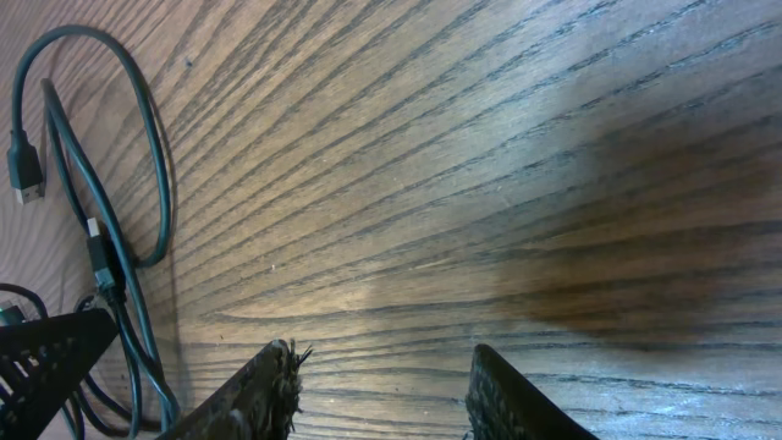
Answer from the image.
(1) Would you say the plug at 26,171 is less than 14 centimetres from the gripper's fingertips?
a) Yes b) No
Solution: b) No
